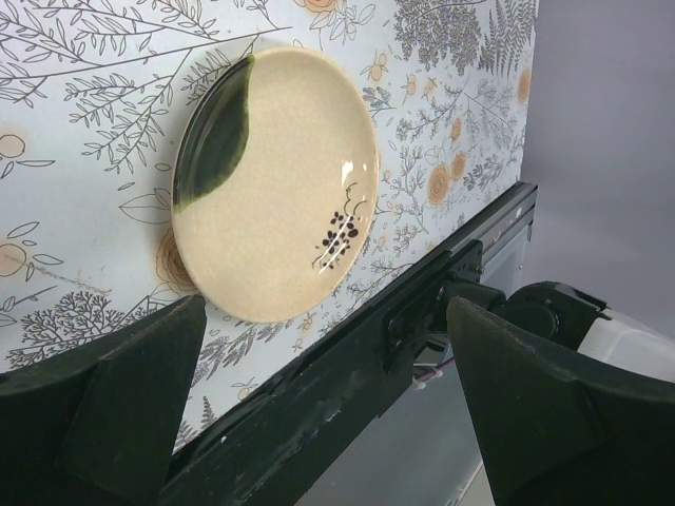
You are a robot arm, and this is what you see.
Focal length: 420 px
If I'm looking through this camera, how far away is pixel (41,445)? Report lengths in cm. approx. 6.6 cm
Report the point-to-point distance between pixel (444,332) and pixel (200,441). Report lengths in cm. approx. 27.7 cm
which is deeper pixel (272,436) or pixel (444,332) pixel (444,332)
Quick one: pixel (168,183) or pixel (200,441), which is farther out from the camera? pixel (200,441)
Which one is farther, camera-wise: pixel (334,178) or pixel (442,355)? pixel (442,355)
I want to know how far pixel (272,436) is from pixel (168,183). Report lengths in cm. approx. 20.1 cm
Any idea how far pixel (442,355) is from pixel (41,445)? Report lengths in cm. approx. 47.2 cm
